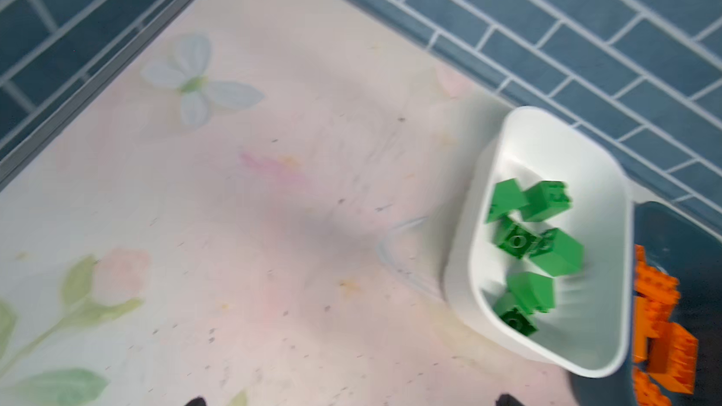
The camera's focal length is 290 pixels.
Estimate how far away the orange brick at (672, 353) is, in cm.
31.6
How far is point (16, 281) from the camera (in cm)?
22.3
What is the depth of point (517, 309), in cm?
28.6
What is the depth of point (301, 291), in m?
0.271
